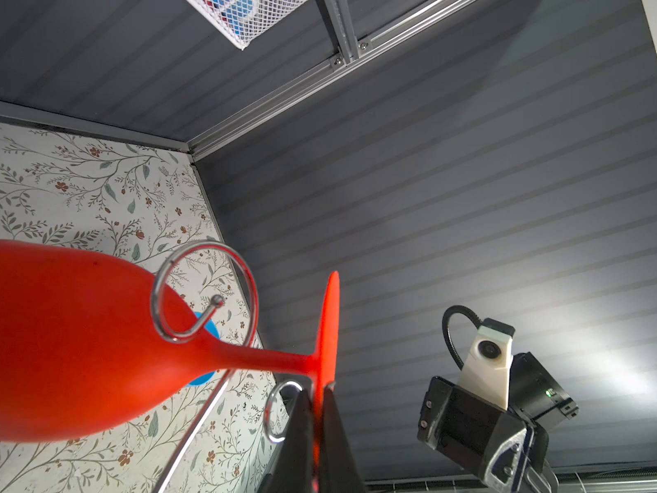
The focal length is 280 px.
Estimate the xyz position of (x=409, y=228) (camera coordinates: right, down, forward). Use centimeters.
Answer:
(18.8, -4.0, 66.4)

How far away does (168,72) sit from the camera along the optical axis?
44.9cm

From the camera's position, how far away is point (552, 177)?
1.925 ft

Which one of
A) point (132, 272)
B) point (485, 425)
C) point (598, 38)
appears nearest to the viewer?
point (132, 272)

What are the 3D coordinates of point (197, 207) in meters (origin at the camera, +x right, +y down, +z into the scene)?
(-0.317, -0.087, 0.647)

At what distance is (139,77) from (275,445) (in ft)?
2.511

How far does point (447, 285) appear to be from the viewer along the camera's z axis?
2.183 ft

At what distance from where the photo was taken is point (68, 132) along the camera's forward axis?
42.6 centimetres

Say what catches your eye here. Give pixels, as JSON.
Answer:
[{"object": "orange-red glass", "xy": [25, 340]}]

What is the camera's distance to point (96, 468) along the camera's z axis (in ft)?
1.085

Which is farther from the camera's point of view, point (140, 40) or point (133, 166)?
point (133, 166)

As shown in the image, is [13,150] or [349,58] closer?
[13,150]

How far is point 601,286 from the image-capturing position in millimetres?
599

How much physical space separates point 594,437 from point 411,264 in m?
0.536

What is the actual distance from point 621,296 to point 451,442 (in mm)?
550

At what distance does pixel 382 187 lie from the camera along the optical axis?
0.662 metres

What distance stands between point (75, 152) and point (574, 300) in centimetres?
97.4

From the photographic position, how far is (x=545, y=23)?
55.0 cm
